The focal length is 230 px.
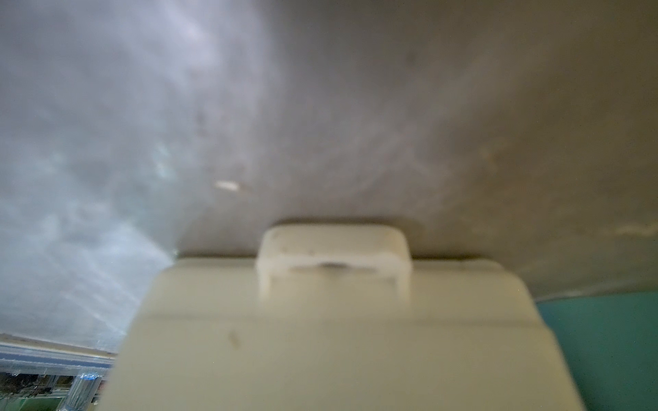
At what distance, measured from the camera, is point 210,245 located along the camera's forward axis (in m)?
0.07

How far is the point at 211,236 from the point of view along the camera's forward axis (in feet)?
0.22

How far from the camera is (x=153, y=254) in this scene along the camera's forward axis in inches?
2.98

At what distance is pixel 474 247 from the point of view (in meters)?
0.07

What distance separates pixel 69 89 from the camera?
0.129 feet

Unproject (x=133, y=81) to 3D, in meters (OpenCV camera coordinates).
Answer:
(-0.033, -0.019, 0.038)

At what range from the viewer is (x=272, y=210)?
58 mm

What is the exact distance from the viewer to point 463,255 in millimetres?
74

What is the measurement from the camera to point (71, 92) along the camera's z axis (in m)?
0.04

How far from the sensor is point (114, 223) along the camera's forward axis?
0.206 ft
